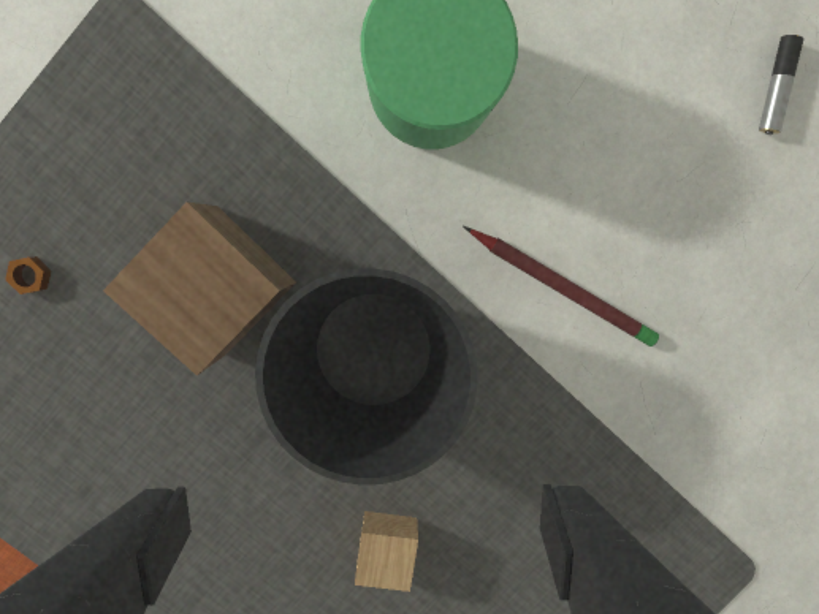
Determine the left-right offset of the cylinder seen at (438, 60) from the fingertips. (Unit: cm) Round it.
2 centimetres right

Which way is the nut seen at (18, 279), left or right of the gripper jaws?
left

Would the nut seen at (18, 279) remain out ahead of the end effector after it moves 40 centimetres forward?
nope

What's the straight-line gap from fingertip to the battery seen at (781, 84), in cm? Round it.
approximately 32 centimetres

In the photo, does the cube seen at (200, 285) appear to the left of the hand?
yep

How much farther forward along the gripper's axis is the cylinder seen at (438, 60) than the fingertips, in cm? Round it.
approximately 18 centimetres

